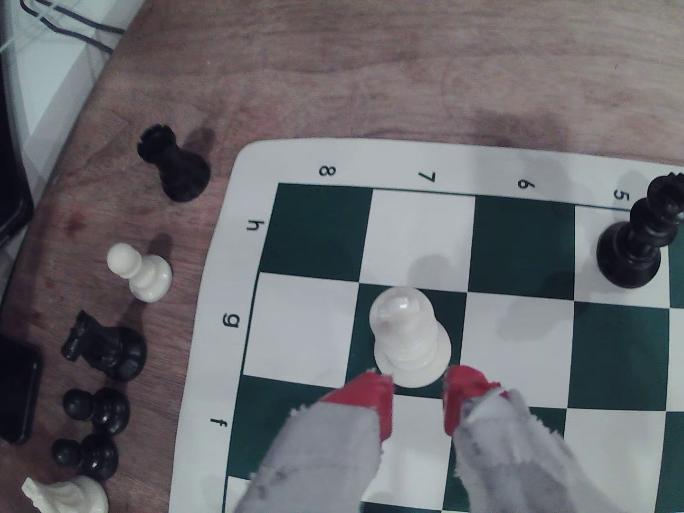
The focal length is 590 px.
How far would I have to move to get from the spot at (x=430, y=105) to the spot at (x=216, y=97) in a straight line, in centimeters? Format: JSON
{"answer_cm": 9.5}
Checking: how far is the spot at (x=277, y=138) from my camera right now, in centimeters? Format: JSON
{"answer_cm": 23.4}
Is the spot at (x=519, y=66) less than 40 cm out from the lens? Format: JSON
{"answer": true}
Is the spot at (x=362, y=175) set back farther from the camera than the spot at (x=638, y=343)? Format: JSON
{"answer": true}
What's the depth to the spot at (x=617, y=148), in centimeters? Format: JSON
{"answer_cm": 20.6}
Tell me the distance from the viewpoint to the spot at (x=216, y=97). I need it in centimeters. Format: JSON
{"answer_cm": 25.0}
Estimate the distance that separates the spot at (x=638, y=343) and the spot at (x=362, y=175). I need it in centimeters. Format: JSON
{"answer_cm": 11.9}
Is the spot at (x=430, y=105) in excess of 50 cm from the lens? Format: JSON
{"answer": false}
